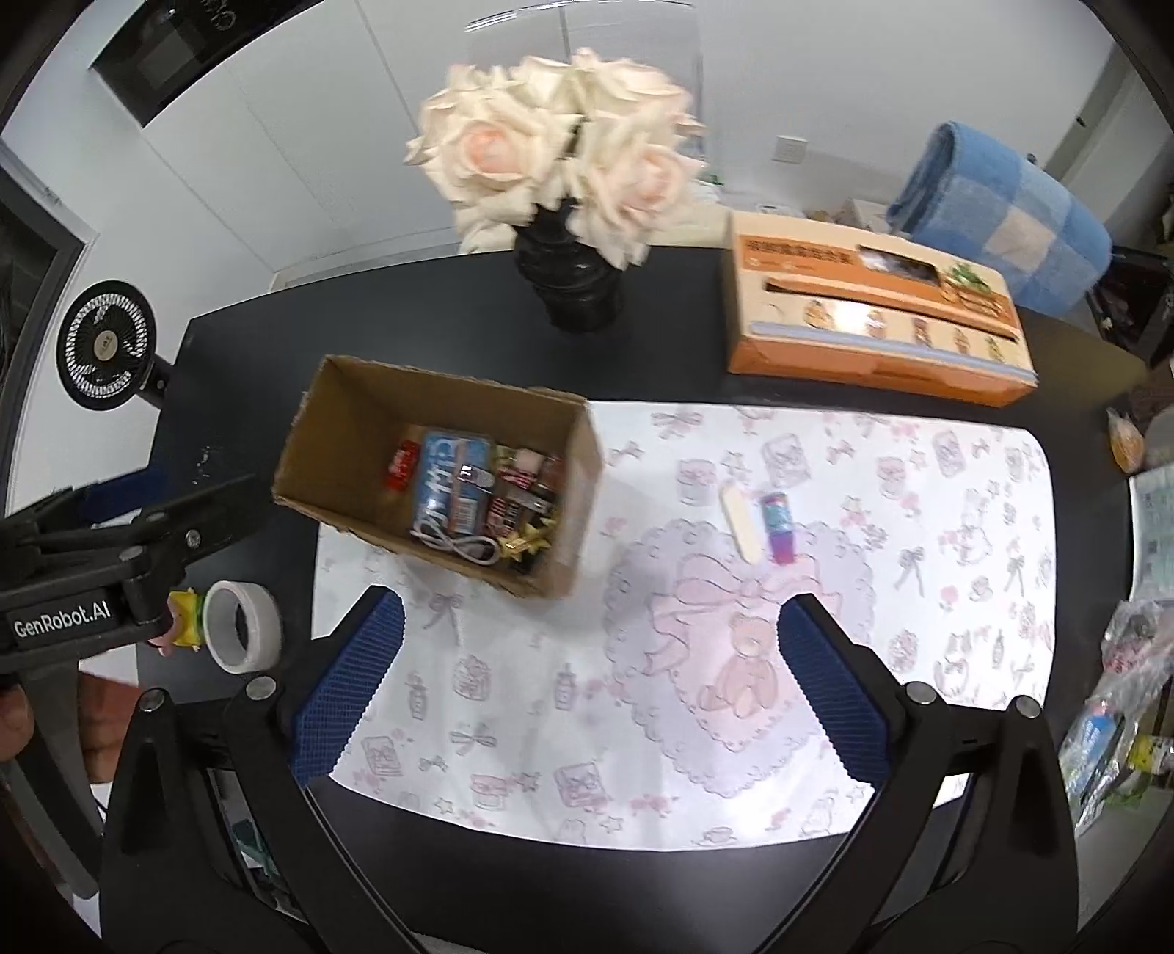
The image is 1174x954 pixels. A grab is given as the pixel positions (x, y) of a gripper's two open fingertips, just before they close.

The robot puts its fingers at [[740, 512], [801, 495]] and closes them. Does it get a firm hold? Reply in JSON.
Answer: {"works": true}

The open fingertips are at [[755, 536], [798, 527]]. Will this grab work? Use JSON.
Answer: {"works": true}

